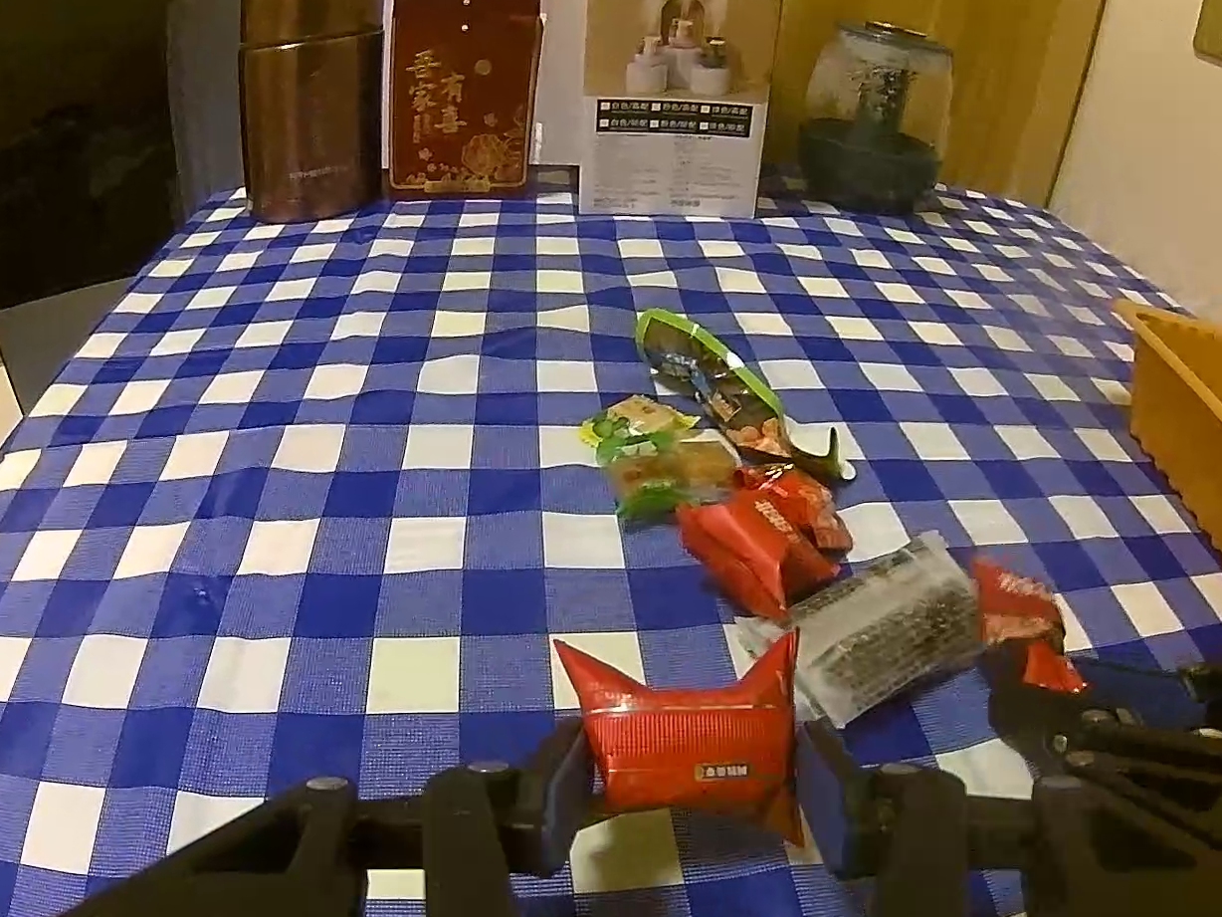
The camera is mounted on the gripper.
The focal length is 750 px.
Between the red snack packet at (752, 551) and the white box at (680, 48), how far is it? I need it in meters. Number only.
0.398

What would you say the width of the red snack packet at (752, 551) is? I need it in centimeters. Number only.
3.9

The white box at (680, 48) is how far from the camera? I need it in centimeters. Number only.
42.2

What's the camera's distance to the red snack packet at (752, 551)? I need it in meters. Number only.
0.222

